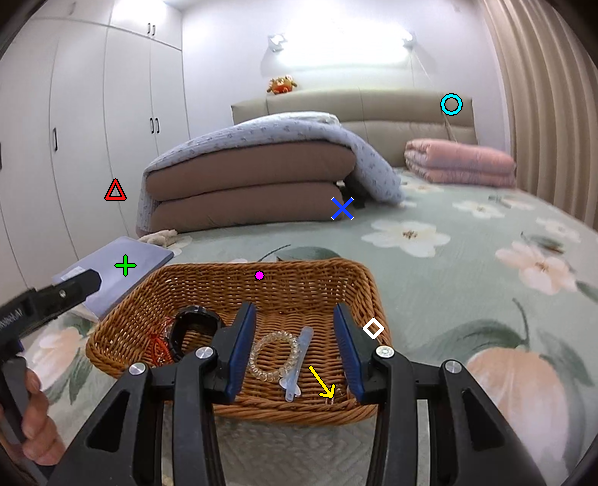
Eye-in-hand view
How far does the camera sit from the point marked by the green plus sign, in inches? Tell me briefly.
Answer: I'd estimate 15.6 in.
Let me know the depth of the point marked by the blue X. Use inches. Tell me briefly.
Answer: 23.4 in or so.
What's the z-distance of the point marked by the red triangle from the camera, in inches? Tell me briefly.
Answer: That's 41.4 in.
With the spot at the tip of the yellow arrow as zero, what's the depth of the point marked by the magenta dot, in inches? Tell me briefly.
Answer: My estimate is 4.5 in.
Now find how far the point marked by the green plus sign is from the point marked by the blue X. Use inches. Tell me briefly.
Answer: Around 21.1 in, point to point.
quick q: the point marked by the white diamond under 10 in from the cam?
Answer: yes
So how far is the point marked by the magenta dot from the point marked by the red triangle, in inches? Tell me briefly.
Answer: Around 52.9 in.
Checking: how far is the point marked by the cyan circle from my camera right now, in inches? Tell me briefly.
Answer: It's roughly 49.1 in from the lens.
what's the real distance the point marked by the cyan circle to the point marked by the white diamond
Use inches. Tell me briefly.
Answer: That's roughly 74.4 in.
